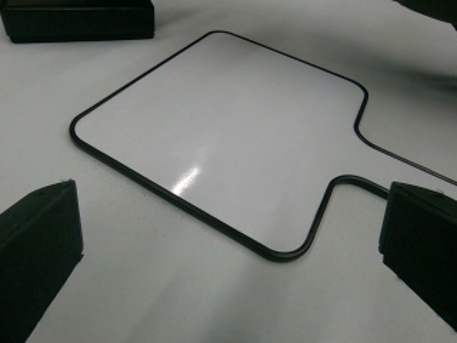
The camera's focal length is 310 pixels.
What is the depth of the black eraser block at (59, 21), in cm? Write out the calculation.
Physical size ≈ 12.3 cm
Edges: (3, 21), (153, 21)
Apparent size = 153 - 3 = 150 px
Depth = focal length * physical size / apparent size = 310 * 12.3 / 150 = 25.4 cm
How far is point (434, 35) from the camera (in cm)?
39.4
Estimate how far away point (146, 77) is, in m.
0.246
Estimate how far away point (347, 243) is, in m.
0.169
